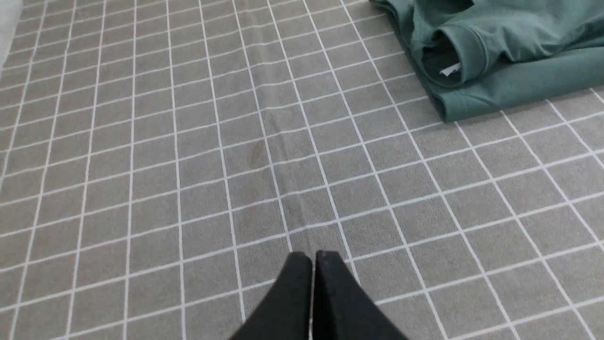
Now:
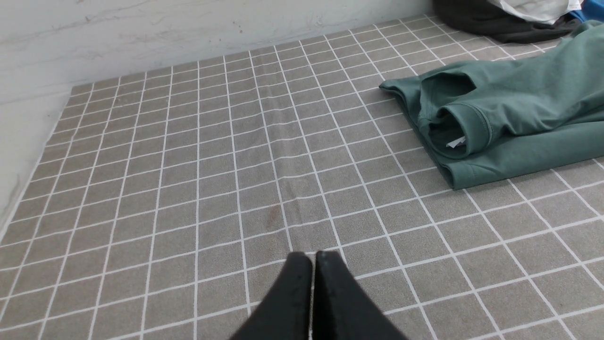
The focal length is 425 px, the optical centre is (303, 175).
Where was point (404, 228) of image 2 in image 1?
[393, 165]
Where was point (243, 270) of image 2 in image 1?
[228, 211]
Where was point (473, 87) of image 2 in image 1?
[471, 3]
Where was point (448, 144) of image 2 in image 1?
[442, 72]
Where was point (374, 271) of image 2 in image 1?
[362, 211]
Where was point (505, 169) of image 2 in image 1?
[499, 101]
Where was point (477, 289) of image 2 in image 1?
[463, 229]
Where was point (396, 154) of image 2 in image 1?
[385, 82]
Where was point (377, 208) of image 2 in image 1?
[365, 144]
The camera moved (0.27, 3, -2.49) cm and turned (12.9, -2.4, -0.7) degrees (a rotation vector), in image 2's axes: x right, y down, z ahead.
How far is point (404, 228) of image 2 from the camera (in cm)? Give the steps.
Match in image 1: (393, 165)
Lens distortion: small
Corrected for the turn = (393, 165) rotated by (-12.9, 2.4, 0.7) degrees = (413, 264)
Disparity in y = 264 − 228 = 36 px
Pixels from centre = 264 − 175 = 89 px
Depth = (focal length × move down − pixels from centre × move ahead) / disparity = (425 × 3 − 89 × (-2.49)) / 36 = (1275 − (-221.61)) / 36 = 1496.61 / 36 = 41.6 cm
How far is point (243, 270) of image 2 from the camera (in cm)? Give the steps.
Match in image 1: (228, 211)
Lens distortion: small
Corrected for the turn = (228, 211) rotated by (-12.9, 2.4, 0.7) degrees = (242, 310)
Disparity in y = 310 − 270 = 40 px
Pixels from centre = 310 − 175 = 135 px
Depth = (focal length × move down − pixels from centre × move ahead) / disparity = (425 × 3 − 135 × (-2.49)) / 40 = (1275 − (-336.15)) / 40 = 1611.15 / 40 = 40.3 cm
